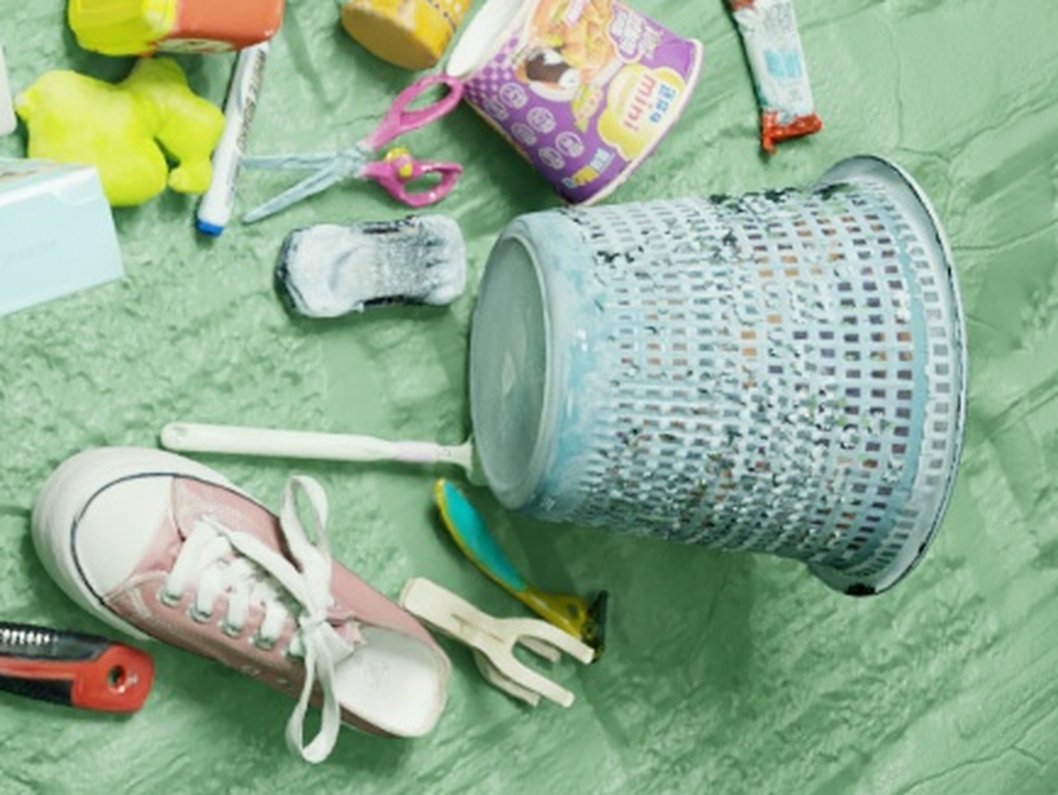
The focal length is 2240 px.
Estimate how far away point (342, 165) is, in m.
1.121
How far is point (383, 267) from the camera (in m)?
1.128
